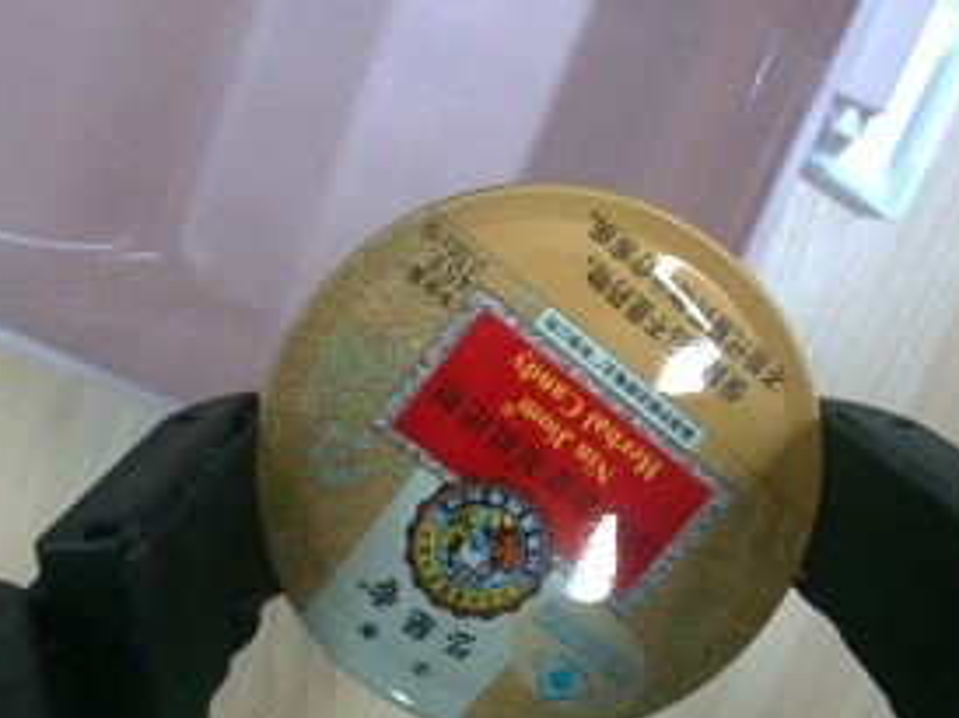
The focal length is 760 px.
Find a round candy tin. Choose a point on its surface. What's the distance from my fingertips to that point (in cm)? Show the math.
Where the fingertips would meet: at (526, 471), depth: about 11.4 cm
Round candy tin: at (540, 457), depth: about 8.9 cm
Forward = object depth - fingertip depth = 8.9 - 11.4 = -2.5 cm
Right of the fingertips: about 0.0 cm
Down from the fingertips: about -0.3 cm
Distance = sqrt(forward^2 + right^2 + down^2) = sqrt((-2.5)^2 + 0.0^2 + (-0.3)^2) = 2.5 cm
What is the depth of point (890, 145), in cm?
14.0
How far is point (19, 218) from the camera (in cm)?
17.1
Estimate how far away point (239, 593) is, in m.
0.088
